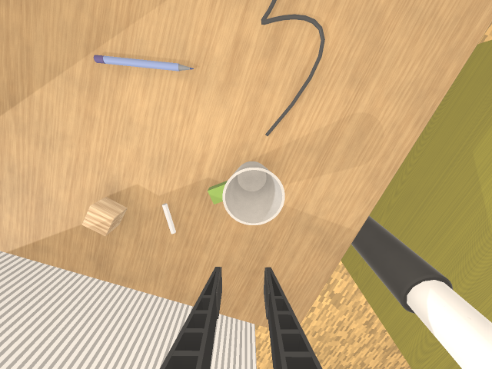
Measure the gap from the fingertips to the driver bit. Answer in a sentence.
The gap between the jaw tips and the driver bit is about 0.240 m.
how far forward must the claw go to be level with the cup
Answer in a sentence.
Only counting the approach direction, the cup is forward of the fingertip plane by 0.190 m.
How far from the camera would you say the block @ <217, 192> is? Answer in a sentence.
From the look of it, the block @ <217, 192> is 0.306 m from the camera.
